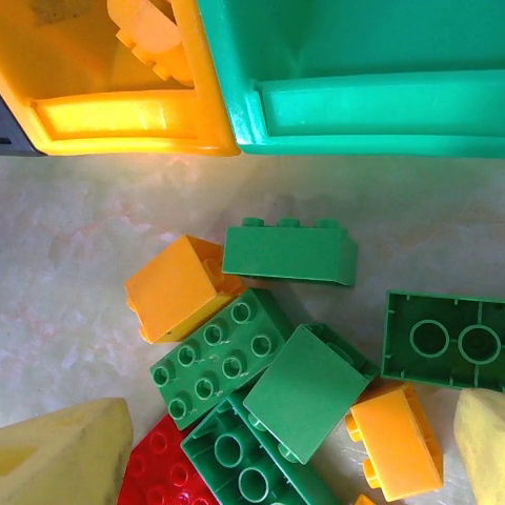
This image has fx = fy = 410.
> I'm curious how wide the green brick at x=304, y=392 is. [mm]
31
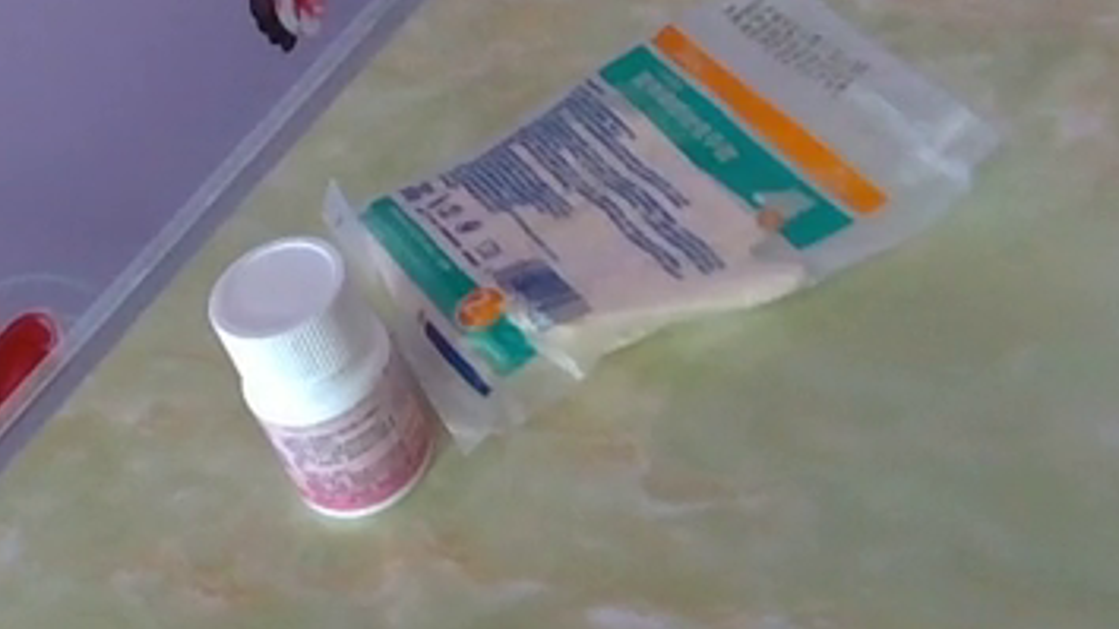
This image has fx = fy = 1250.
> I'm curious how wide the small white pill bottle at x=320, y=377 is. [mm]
27
